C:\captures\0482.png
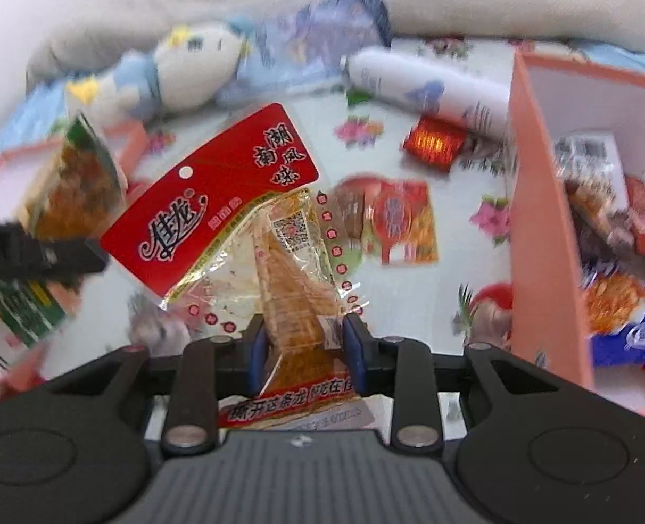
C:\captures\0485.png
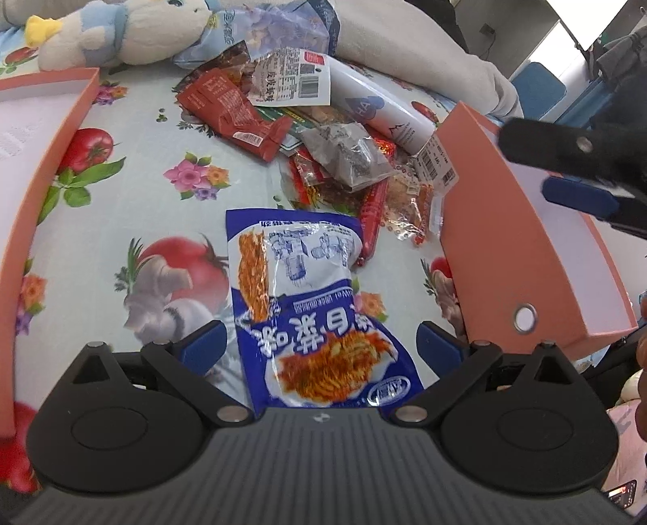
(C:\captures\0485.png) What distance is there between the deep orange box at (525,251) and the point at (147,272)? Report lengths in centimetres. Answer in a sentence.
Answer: The direct distance between the deep orange box at (525,251) and the point at (147,272) works out to 28.9 cm.
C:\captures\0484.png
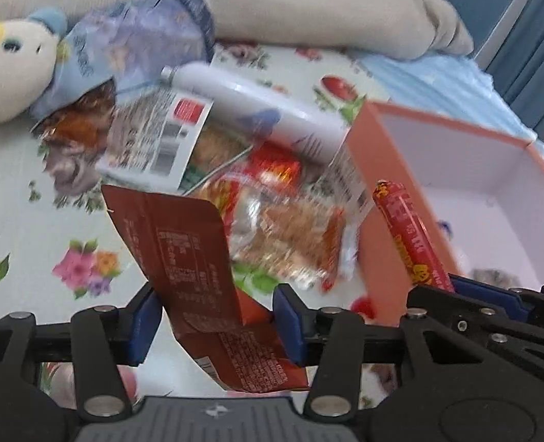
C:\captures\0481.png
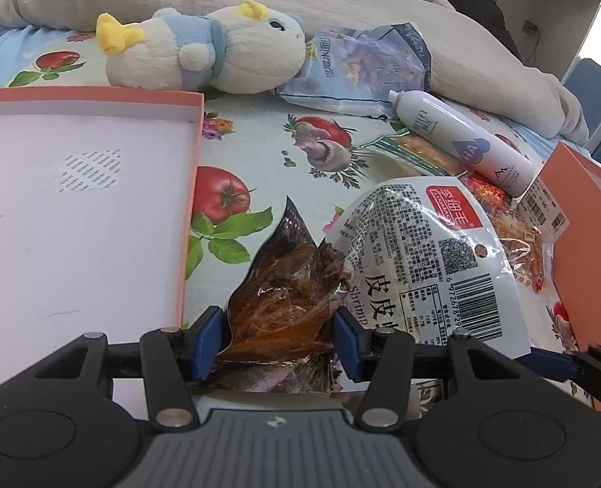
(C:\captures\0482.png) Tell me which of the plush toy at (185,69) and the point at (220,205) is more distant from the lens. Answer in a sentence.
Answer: As for the plush toy at (185,69) and the point at (220,205), the farther away is the plush toy at (185,69).
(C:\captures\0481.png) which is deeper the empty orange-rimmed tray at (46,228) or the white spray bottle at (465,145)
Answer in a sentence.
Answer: Looking at the empty orange-rimmed tray at (46,228) and the white spray bottle at (465,145), the one further back is the white spray bottle.
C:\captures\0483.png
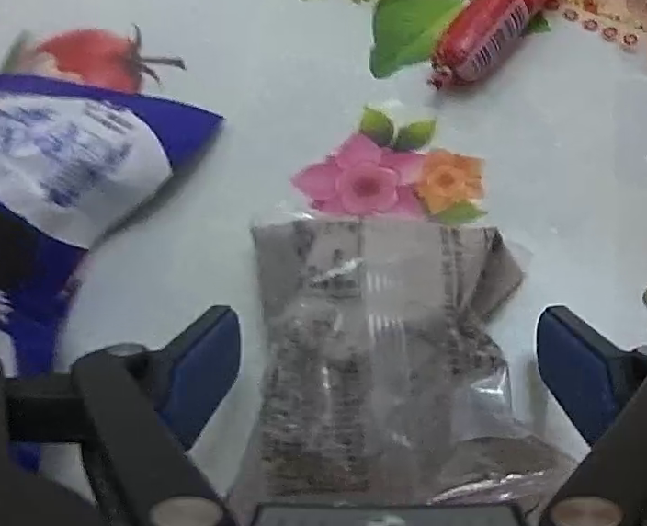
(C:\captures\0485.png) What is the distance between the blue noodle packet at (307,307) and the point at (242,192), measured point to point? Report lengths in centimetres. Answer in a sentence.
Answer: distance from the blue noodle packet at (307,307) to the point at (242,192) is roughly 11.7 cm
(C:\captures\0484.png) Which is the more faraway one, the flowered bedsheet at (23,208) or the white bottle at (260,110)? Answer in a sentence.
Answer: Out of the flowered bedsheet at (23,208) and the white bottle at (260,110), the one further from the camera is the white bottle.
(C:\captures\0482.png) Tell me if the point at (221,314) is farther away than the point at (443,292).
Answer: No
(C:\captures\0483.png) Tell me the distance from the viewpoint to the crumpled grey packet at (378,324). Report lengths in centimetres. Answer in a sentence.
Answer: The distance from the camera to the crumpled grey packet at (378,324) comes out to 13.0 cm.
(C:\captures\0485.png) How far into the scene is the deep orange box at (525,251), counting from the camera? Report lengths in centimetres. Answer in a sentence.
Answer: The camera is separated from the deep orange box at (525,251) by 21.2 cm.
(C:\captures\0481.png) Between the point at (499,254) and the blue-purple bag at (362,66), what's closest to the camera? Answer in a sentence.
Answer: Of the two, the point at (499,254) and the blue-purple bag at (362,66), the one nearest the camera is the point at (499,254).
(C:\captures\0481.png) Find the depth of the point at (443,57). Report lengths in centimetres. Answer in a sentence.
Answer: The camera depth at the point at (443,57) is 56.2 cm.
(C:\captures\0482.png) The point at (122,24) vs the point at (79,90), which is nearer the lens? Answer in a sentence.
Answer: Comparing the point at (122,24) and the point at (79,90), the smaller distance from the camera belongs to the point at (79,90).
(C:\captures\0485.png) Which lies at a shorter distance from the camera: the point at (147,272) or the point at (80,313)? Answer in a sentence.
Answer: Measured from the camera, the closer of the point at (147,272) and the point at (80,313) is the point at (80,313).
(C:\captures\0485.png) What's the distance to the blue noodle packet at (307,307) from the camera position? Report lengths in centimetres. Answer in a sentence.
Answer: The depth of the blue noodle packet at (307,307) is 19.7 cm.
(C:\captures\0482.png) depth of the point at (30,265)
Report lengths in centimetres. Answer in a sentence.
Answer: Looking through the camera, the point at (30,265) is about 12.2 cm away.
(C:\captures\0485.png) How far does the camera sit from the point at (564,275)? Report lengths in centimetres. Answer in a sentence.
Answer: The range from the camera to the point at (564,275) is 17.3 cm.
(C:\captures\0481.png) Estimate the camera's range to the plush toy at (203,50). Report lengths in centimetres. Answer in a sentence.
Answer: The depth of the plush toy at (203,50) is 28.2 cm.
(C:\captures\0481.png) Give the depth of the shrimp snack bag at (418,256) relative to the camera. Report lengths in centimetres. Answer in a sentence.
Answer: The shrimp snack bag at (418,256) has a depth from the camera of 16.4 cm.
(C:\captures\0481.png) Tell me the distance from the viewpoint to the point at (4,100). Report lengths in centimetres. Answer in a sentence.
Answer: The camera depth at the point at (4,100) is 24.1 cm.
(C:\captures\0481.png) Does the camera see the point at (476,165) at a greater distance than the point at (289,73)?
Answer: Yes
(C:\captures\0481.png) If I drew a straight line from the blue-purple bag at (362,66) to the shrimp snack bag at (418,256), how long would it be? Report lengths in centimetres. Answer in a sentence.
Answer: A string stretched from the blue-purple bag at (362,66) to the shrimp snack bag at (418,256) would measure 36.0 cm.
